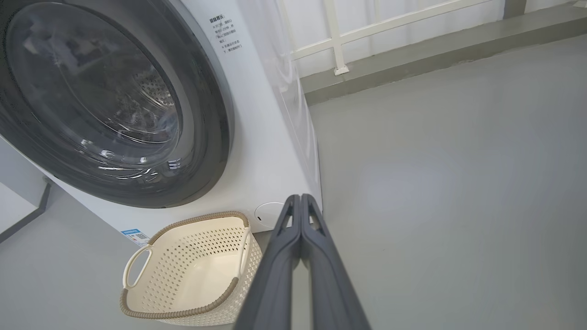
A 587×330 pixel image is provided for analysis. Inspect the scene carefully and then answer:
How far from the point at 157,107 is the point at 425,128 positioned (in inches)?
29.38

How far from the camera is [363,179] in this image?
0.64 meters

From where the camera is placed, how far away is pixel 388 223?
1.681 ft

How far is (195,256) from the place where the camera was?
60.2 cm

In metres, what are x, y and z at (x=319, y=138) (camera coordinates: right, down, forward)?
(0.101, -0.107, 0.877)

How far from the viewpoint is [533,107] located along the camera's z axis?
0.63 m

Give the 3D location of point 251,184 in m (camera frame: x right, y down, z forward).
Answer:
(-0.091, 0.040, 0.479)

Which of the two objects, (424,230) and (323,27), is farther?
(323,27)

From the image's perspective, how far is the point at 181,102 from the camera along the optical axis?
33.7cm

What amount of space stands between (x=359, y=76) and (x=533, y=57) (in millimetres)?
668

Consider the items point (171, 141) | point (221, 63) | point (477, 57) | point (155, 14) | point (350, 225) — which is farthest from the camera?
point (477, 57)

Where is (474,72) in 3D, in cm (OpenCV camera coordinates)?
(74.6, -38.8, 90.3)

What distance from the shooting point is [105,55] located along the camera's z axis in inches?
12.82

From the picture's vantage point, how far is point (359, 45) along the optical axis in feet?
3.81

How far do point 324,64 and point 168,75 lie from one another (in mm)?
991

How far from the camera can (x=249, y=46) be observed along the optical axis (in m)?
0.31

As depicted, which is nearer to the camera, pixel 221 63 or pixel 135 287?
pixel 221 63

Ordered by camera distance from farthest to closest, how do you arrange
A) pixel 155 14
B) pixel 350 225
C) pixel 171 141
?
pixel 350 225, pixel 171 141, pixel 155 14

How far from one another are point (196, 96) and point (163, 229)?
392 millimetres

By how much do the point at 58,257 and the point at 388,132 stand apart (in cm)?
134.2

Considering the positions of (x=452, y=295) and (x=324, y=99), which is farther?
(x=324, y=99)

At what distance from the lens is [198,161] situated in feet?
1.30

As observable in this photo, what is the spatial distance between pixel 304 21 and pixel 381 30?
14.63 inches
